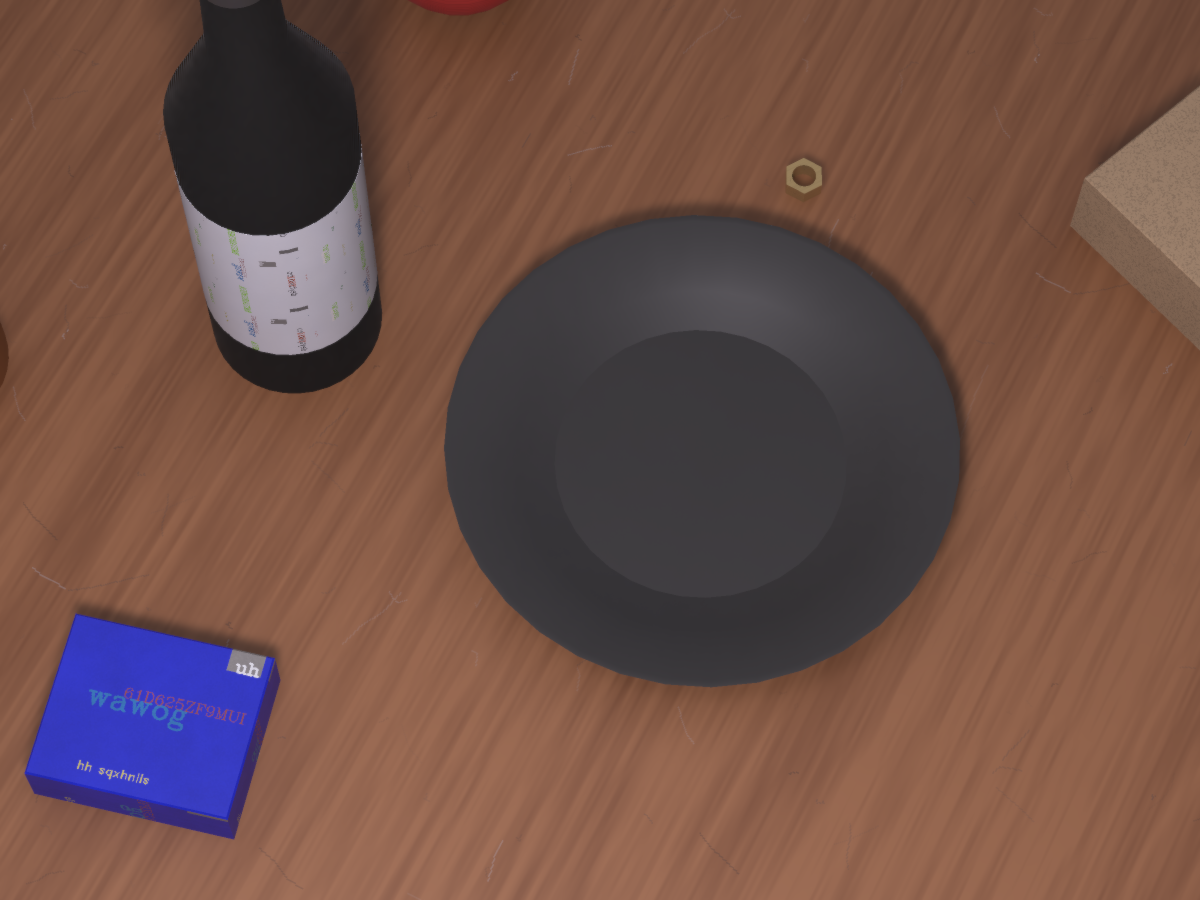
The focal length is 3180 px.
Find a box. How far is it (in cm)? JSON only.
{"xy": [153, 726], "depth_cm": 131.6}
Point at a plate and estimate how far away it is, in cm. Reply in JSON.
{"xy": [702, 451], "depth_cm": 139.5}
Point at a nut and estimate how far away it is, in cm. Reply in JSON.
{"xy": [806, 170], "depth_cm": 145.2}
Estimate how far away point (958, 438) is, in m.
1.377
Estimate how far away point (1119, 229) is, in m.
1.408
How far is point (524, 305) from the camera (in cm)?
140.5
